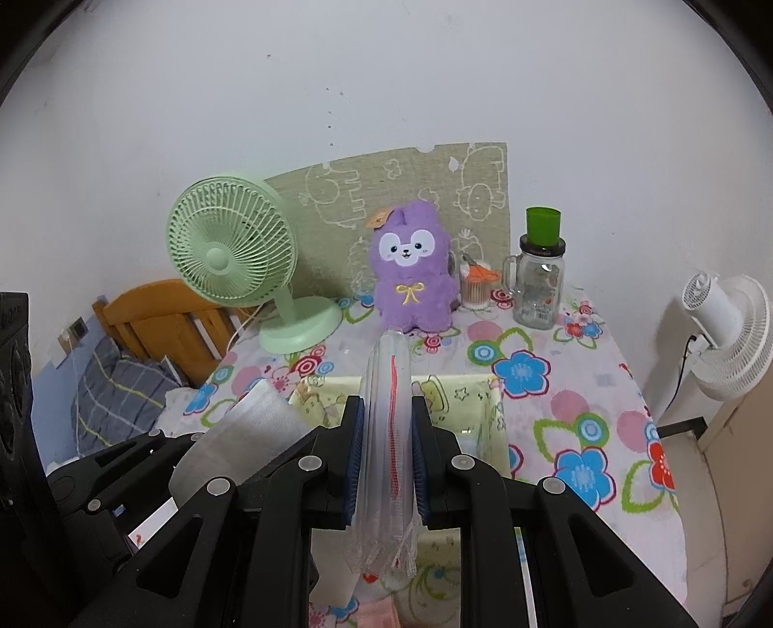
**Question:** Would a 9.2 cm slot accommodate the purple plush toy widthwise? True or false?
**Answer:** False.

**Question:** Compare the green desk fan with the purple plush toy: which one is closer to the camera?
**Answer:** green desk fan

